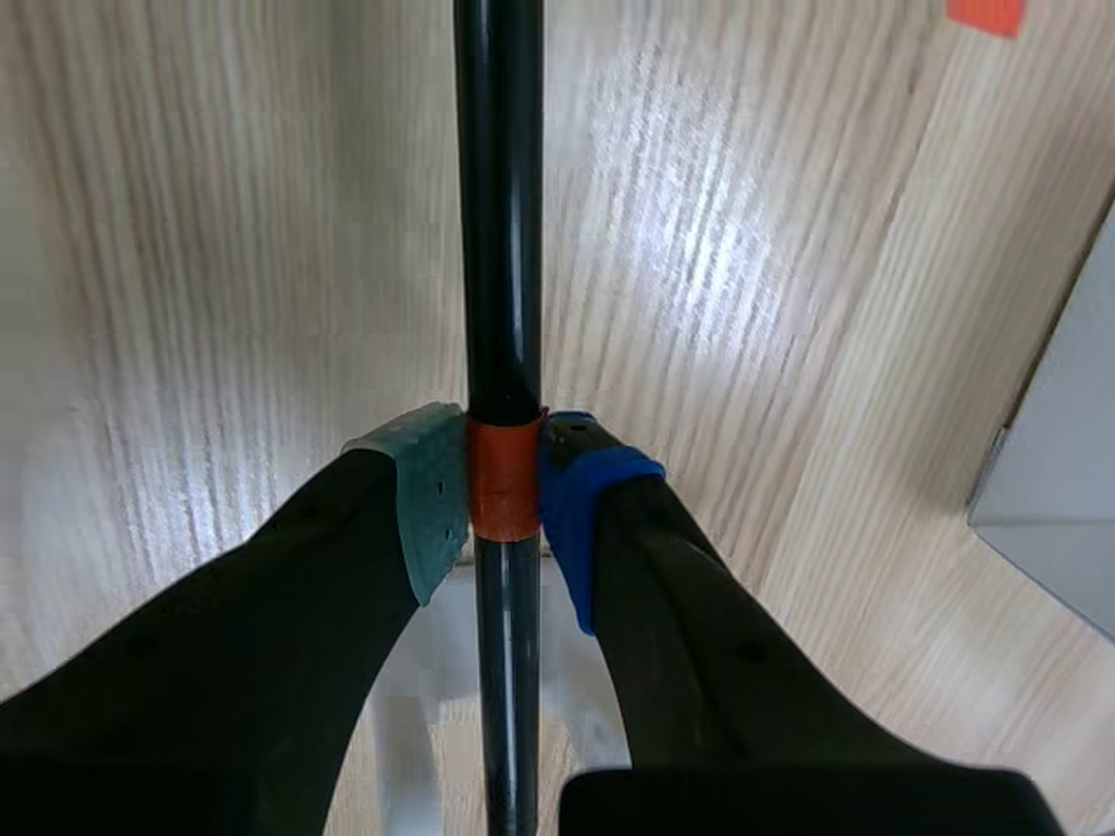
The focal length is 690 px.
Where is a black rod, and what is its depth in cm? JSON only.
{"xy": [500, 209], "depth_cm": 9.0}
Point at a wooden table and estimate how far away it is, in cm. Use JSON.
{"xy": [227, 262], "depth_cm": 12.1}
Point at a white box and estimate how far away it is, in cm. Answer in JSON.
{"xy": [1063, 523], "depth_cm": 18.9}
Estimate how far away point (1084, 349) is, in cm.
17.9
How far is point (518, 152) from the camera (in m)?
0.088
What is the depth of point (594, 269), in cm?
14.2
